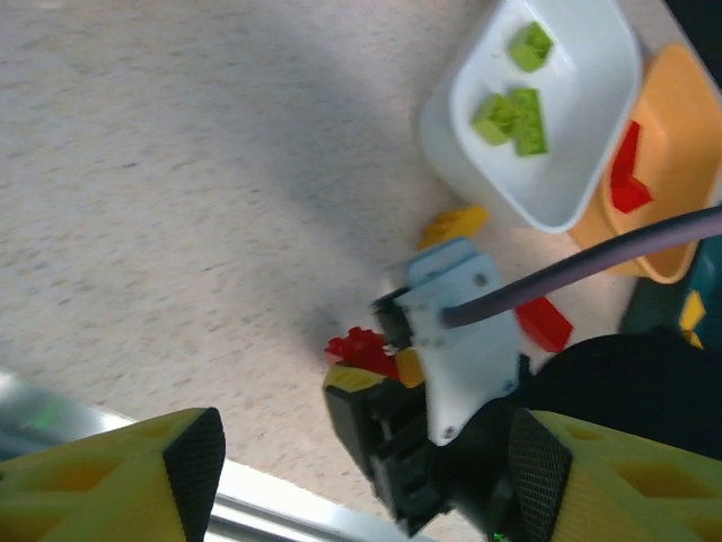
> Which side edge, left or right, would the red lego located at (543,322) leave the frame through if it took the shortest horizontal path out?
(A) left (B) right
B
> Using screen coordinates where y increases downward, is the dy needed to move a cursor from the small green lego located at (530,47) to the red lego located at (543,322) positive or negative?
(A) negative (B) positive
B
